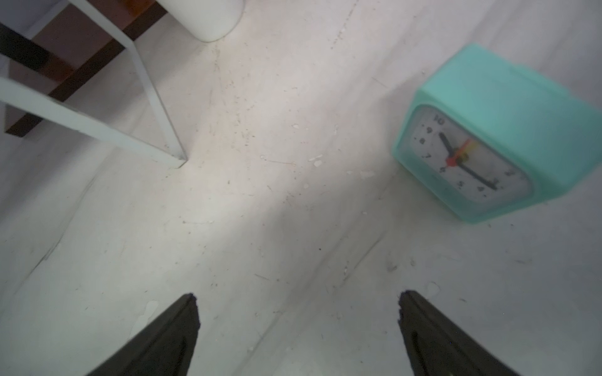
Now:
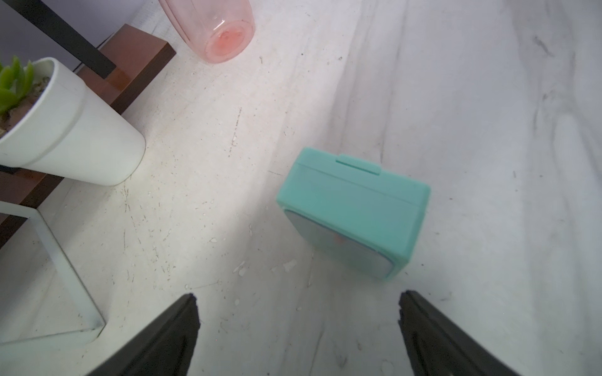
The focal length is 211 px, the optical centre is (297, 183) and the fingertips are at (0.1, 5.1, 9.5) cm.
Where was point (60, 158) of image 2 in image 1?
out of view
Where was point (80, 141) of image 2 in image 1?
out of view
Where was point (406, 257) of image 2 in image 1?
[564, 188]
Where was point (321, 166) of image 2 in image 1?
[490, 68]
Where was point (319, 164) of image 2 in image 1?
[488, 65]
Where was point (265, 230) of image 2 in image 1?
[351, 135]
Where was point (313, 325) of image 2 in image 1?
[373, 230]
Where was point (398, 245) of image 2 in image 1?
[561, 173]
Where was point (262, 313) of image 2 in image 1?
[327, 204]
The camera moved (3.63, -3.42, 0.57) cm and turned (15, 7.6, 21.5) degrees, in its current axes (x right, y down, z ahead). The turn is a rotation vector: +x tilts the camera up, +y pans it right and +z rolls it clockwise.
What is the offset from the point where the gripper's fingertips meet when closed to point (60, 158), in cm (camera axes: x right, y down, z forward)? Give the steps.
Same point in image 1: out of view, so can't triangulate
Estimated depth ≈ 17.6 cm
Right of the camera ≈ -19.9 cm
Down from the camera ≈ -2.0 cm
From the fingertips = (right, down, depth) - fingertips = (-19.9, -2.0, 17.6) - (0.1, 5.1, 9.5) = (-20.0, -7.1, 8.1) cm
Between the fingers? no
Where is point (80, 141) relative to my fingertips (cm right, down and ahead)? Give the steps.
Same point in image 1: out of view, so can't triangulate
Estimated depth ≈ 18.0 cm
Right of the camera ≈ -18.7 cm
Down from the camera ≈ -3.3 cm
From the fingertips = (right, down, depth) - fingertips = (-18.7, -3.3, 18.0) - (0.1, 5.1, 9.5) = (-18.8, -8.4, 8.5) cm
Between the fingers? no
